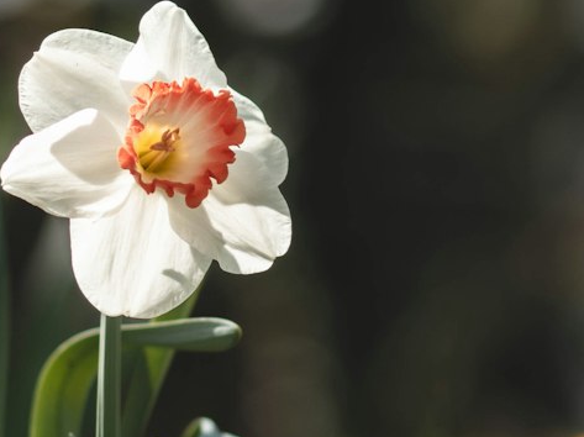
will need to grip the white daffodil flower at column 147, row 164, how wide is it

0.072 meters.

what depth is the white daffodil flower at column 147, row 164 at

0.490 meters.

